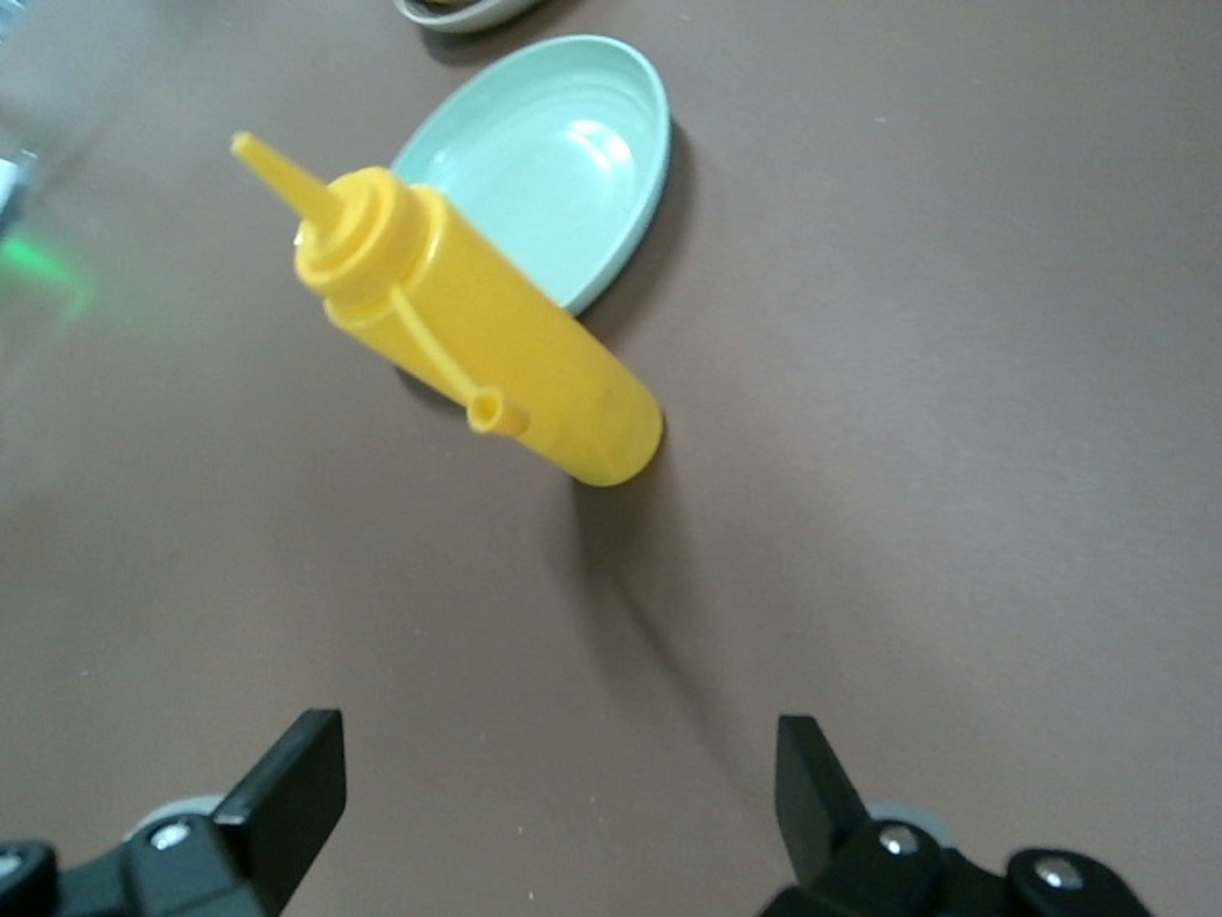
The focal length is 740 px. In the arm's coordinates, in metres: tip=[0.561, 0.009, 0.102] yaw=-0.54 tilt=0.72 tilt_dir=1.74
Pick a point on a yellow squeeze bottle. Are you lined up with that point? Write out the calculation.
Yellow squeeze bottle: at (409, 277)
Going straight down, the gripper lands at: (733, 745)
Gap right in the picture ~ -0.028 m
Gap up in the picture ~ 0.111 m
Picture right, in the arm's axes = (cos(yaw), sin(yaw)) = (cos(-0.54), sin(-0.54)) = (0.858, -0.514)
Picture up, in the arm's axes = (-sin(yaw), cos(yaw)) = (0.514, 0.858)
Move = gap right * picture right + gap up * picture up = -0.028 * (0.858, -0.514) + 0.111 * (0.514, 0.858) = (0.033, 0.110) m
Target = tip + move = (0.561, 0.009) + (0.033, 0.110) = (0.594, 0.119) m
Length of the move = sqrt(0.033**2 + 0.110**2) = 0.115 m
Lined up (within 0.02 m)? 0.115 >= 0.02, so no
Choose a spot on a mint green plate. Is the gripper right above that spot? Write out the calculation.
Mint green plate: at (548, 151)
Going straight down, the gripper lands at: (733, 745)
Gap right in the picture ~ -0.079 m
Gap up in the picture ~ 0.301 m
Picture right, in the arm's axes = (cos(yaw), sin(yaw)) = (cos(-0.54), sin(-0.54)) = (0.858, -0.514)
Picture up, in the arm's axes = (-sin(yaw), cos(yaw)) = (0.514, 0.858)
Move = gap right * picture right + gap up * picture up = -0.079 * (0.858, -0.514) + 0.301 * (0.514, 0.858) = (0.087, 0.299) m
Target = tip + move = (0.561, 0.009) + (0.087, 0.299) = (0.648, 0.308) m
Length of the move = sqrt(0.087**2 + 0.299**2) = 0.311 m
Lined up (within 0.02 m)? 0.311 >= 0.02, so no
